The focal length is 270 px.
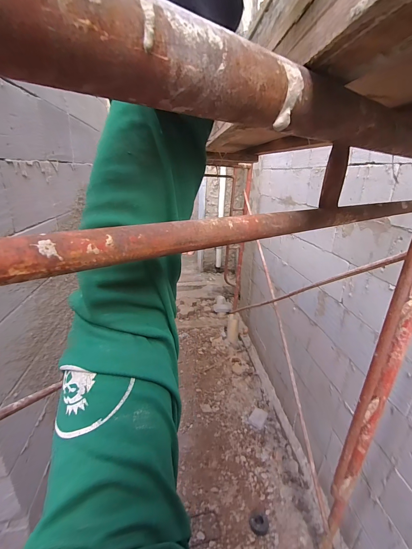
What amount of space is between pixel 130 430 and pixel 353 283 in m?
1.23

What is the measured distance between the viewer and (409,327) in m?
0.76

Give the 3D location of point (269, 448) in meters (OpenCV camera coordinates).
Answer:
(0.409, 1.116, 1.700)

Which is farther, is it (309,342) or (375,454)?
(309,342)

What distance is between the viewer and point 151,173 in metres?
0.17

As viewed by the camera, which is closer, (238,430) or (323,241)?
(323,241)

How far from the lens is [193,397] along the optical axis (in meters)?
2.19

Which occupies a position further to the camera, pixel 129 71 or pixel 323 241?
pixel 323 241

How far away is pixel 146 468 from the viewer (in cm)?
15.8

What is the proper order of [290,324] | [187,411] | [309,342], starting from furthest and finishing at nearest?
[187,411]
[290,324]
[309,342]

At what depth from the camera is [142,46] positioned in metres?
0.11

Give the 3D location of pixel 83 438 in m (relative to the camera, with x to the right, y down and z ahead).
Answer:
(-0.072, 0.096, 0.156)

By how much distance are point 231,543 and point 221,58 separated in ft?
5.79

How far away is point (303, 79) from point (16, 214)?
0.87m

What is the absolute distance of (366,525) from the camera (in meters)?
1.10

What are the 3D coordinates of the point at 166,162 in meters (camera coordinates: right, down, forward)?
(-0.026, -0.074, 0.176)

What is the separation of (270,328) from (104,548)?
2199 millimetres

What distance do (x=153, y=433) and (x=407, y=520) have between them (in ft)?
4.18

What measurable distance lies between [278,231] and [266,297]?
2231mm

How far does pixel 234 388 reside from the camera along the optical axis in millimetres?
2152

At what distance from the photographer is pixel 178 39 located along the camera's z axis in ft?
0.38

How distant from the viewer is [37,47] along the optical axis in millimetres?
92

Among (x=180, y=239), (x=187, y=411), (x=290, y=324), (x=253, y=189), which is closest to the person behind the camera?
(x=180, y=239)
